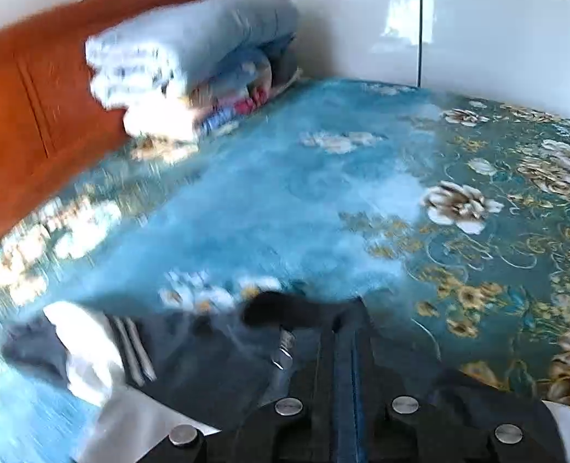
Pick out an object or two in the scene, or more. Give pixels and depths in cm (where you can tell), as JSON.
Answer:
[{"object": "orange wooden headboard", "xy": [2, 109]}, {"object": "jacket", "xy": [166, 371], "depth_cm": 37.3}]

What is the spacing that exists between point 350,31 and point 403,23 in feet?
0.891

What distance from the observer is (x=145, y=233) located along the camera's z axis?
0.668 m

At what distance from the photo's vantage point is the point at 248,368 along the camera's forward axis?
0.369 m

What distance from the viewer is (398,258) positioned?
1.613 ft

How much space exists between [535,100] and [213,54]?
1395mm

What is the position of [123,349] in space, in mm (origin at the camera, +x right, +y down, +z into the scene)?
(-226, 153, 401)

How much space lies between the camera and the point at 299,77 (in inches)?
55.44

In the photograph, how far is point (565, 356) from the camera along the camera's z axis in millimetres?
288

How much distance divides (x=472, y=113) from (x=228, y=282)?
95.5 cm

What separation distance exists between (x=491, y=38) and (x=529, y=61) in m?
0.205

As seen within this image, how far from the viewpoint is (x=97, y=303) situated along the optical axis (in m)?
0.526

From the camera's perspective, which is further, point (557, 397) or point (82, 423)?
point (82, 423)

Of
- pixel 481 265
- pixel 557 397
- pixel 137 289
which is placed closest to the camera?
pixel 557 397

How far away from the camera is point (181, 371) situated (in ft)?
1.219

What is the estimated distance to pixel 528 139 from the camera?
77.0 cm

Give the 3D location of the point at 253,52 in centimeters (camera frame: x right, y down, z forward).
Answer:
(-13.4, -63.9, 108.6)

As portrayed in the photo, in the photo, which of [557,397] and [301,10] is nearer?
[557,397]
